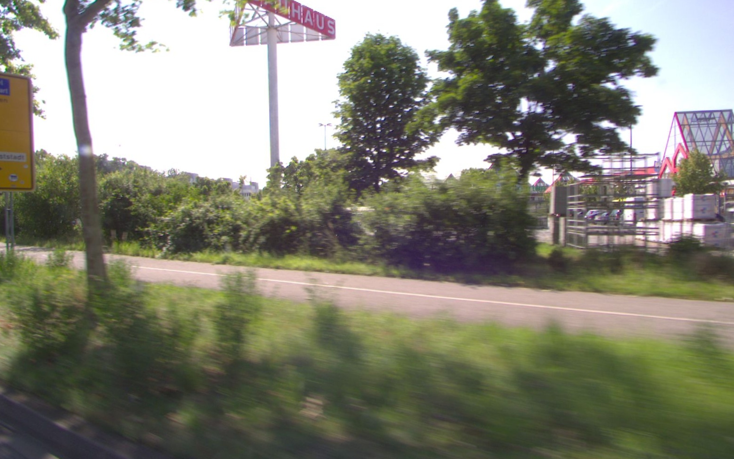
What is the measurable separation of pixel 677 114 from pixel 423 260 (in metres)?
70.7

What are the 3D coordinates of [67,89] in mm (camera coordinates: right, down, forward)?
(-3918, -1757, 6000)

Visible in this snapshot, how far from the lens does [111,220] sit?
20.8 m

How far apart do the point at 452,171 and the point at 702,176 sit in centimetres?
3713

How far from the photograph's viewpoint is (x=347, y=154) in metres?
21.1

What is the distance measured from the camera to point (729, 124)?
63.7 m

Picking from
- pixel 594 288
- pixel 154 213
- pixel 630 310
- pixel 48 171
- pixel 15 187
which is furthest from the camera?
pixel 48 171

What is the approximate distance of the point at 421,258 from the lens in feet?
38.9

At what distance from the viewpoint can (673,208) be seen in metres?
22.5

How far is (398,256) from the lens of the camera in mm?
11812

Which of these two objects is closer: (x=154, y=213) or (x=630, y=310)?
(x=630, y=310)

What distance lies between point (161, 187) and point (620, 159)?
786 inches

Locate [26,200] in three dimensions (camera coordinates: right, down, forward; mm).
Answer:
(-21141, -1749, 28665)

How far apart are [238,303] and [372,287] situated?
3.39 metres

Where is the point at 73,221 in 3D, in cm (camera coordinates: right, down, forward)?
(-1788, -45, 2808)

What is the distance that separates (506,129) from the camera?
13.3 m

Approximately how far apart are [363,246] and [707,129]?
73323 mm

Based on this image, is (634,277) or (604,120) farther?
(604,120)

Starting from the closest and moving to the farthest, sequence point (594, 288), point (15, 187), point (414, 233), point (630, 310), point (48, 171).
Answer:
point (630, 310) < point (594, 288) < point (414, 233) < point (15, 187) < point (48, 171)

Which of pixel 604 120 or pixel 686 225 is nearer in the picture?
pixel 604 120

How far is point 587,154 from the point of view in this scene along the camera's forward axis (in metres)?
15.9

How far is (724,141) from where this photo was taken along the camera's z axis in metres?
62.2

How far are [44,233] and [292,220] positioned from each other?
2338cm
